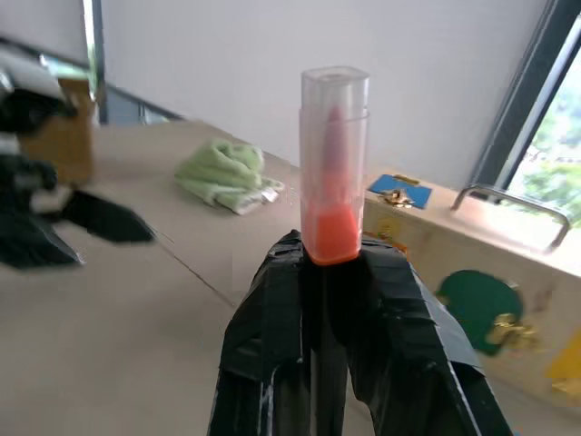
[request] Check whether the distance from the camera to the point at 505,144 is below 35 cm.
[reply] no
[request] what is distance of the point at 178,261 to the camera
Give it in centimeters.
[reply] roughly 40.1 cm
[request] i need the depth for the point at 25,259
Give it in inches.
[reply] roughly 7.4 in
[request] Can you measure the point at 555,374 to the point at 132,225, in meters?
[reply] roughly 0.356 m
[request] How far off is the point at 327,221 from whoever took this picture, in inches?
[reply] roughly 2.7 in
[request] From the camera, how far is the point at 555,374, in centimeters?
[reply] roughly 29.3 cm
